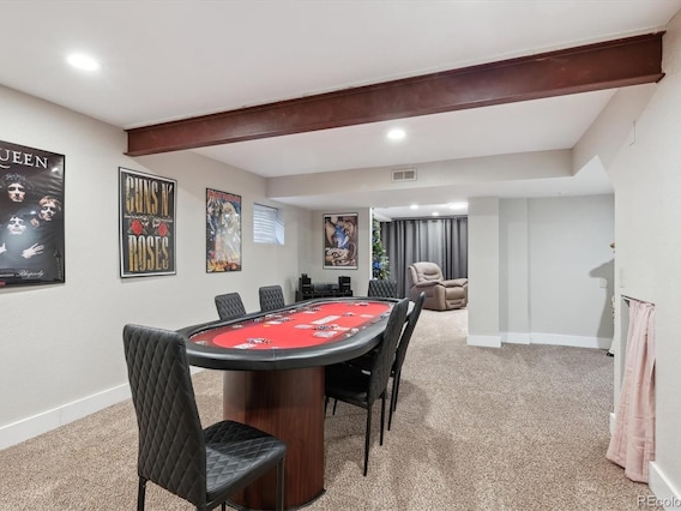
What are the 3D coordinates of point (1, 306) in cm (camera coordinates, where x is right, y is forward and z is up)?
(-231, 249, -35)

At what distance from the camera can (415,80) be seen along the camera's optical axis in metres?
2.41

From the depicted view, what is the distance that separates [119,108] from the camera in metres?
2.88

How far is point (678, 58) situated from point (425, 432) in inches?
102

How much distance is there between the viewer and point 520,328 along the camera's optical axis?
18.1 ft

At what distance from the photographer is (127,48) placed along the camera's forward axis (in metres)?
2.04

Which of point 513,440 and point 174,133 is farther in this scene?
point 174,133

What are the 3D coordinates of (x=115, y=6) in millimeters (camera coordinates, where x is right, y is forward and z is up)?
(-1034, 1694, 1143)

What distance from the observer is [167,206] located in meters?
3.76

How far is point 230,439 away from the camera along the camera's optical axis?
1.64m

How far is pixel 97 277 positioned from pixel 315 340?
6.96 ft

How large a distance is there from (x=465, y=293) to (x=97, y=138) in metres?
7.41

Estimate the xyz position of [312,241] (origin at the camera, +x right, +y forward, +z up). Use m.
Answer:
(-0.53, 6.95, 0.26)

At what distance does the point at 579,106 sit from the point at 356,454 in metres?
3.02

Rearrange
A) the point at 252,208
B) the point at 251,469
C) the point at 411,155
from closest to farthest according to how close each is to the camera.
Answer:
the point at 251,469 < the point at 411,155 < the point at 252,208

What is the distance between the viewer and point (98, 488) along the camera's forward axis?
2037mm

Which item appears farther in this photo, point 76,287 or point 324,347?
point 76,287

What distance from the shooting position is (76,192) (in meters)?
2.96

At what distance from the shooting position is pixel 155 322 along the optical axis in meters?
3.67

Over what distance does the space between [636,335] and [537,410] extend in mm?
1202

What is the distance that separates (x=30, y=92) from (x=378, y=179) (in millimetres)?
3495

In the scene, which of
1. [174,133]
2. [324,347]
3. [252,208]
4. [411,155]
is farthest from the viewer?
[252,208]

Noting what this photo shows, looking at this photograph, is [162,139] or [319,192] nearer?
[162,139]
